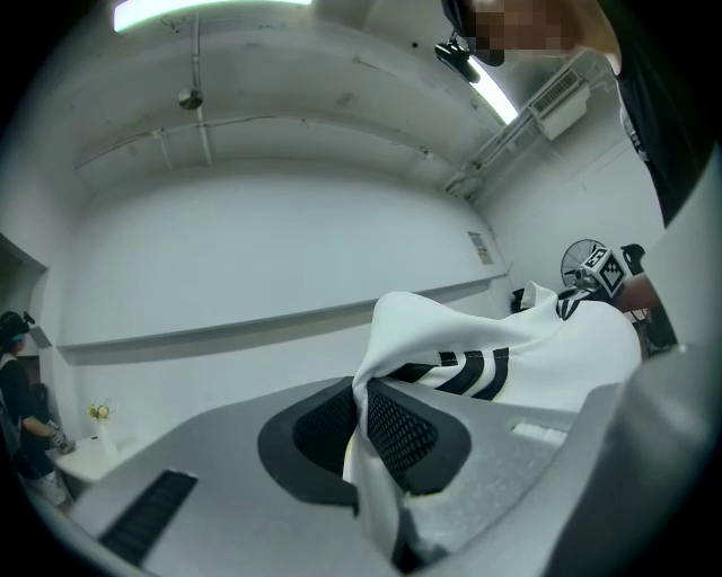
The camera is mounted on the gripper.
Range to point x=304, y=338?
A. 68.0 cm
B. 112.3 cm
B
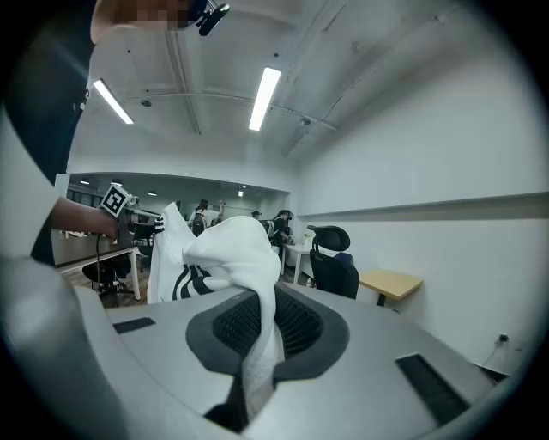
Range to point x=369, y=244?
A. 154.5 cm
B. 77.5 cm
A
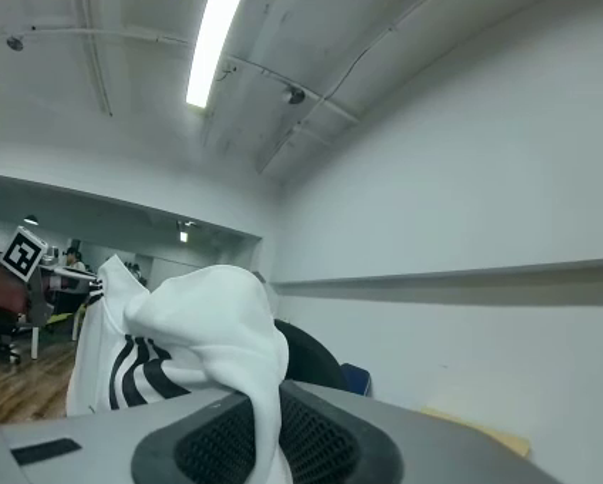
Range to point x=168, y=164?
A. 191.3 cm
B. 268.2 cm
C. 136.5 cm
B
